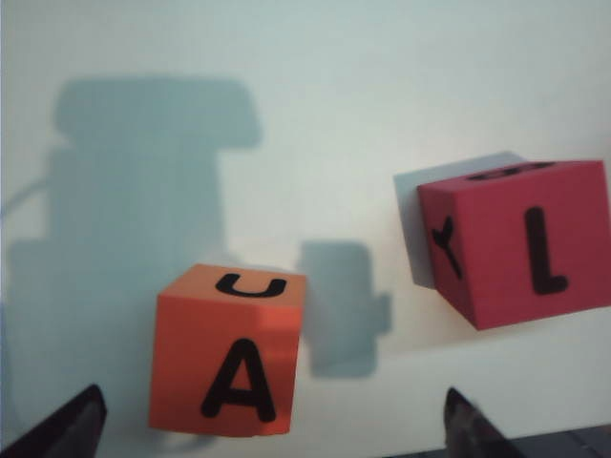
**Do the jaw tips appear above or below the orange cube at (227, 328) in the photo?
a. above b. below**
b

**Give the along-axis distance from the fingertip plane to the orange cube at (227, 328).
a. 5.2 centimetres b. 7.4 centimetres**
a

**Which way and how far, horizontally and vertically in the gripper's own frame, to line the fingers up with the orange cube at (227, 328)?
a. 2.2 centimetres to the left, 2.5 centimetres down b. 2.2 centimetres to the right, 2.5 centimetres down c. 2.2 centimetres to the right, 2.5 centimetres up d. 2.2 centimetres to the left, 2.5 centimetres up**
a

